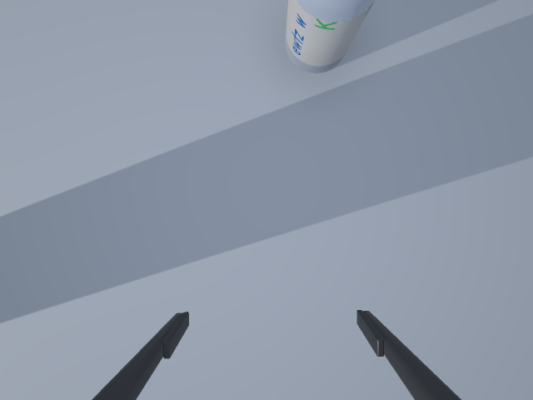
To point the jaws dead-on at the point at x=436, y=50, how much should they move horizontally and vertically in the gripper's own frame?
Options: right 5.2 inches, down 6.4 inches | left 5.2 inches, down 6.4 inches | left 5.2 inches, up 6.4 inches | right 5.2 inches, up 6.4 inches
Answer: right 5.2 inches, up 6.4 inches
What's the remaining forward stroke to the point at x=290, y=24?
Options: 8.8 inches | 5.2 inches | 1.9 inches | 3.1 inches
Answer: 3.1 inches
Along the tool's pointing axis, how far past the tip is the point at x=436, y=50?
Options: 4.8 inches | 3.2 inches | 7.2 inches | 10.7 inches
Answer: 4.8 inches
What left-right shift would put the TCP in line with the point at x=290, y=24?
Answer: right 0.5 inches
